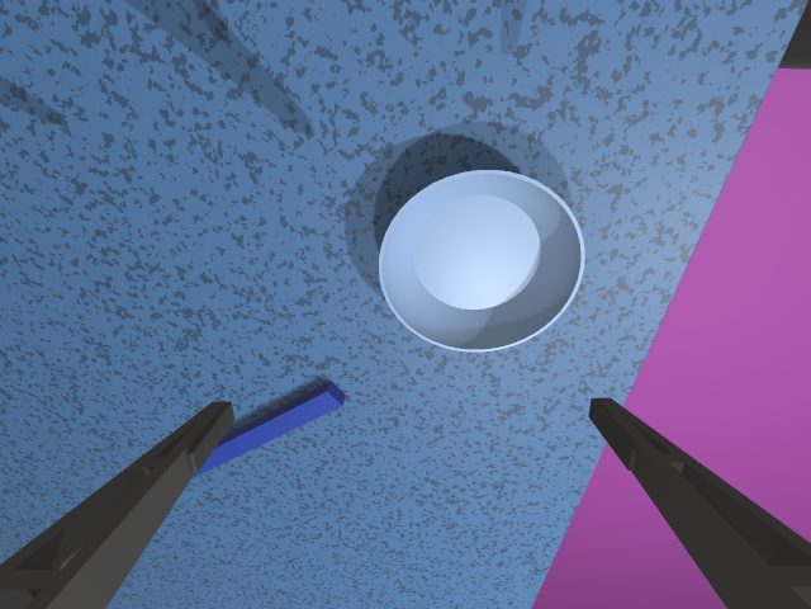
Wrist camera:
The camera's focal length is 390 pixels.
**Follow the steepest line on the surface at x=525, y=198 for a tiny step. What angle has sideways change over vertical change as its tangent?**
45 degrees.

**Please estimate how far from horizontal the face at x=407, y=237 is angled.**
44 degrees.

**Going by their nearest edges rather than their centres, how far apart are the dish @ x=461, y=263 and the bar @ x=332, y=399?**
9 centimetres.

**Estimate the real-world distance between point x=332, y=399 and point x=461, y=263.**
14 centimetres.

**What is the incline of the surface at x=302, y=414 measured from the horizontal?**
0 degrees.

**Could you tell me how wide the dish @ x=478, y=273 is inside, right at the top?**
10 centimetres.

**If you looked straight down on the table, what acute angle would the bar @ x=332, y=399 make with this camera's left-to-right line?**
36 degrees.

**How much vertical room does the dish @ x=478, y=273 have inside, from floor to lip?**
2 centimetres.

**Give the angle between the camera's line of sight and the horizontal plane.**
57 degrees.

